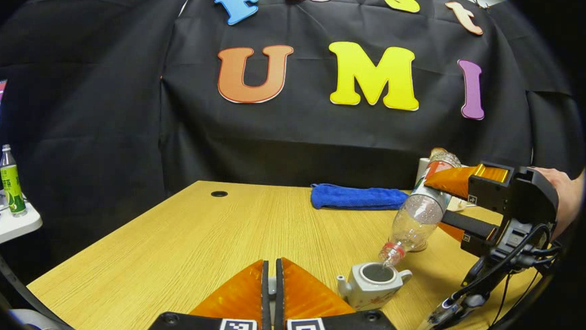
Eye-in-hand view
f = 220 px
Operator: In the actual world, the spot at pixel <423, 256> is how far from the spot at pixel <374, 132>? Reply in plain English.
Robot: The direct distance between the spot at pixel <423, 256> and the spot at pixel <374, 132> works out to 508 mm.
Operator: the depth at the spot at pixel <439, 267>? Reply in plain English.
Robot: From the viewpoint of this photo, the spot at pixel <439, 267> is 267 mm away.
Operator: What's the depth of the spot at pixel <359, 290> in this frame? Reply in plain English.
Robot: From the viewpoint of this photo, the spot at pixel <359, 290> is 182 mm away.
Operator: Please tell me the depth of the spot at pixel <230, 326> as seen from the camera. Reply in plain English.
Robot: Looking through the camera, the spot at pixel <230, 326> is about 60 mm away.
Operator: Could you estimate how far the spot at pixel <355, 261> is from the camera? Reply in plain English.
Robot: The distance from the camera to the spot at pixel <355, 261> is 317 mm.
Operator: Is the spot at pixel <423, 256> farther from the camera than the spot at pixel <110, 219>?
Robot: nope
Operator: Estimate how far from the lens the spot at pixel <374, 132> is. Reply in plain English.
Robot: The range from the camera to the spot at pixel <374, 132> is 707 mm.
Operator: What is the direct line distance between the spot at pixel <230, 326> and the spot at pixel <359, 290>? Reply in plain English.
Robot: The vector from the spot at pixel <230, 326> to the spot at pixel <359, 290> has a length of 173 mm.
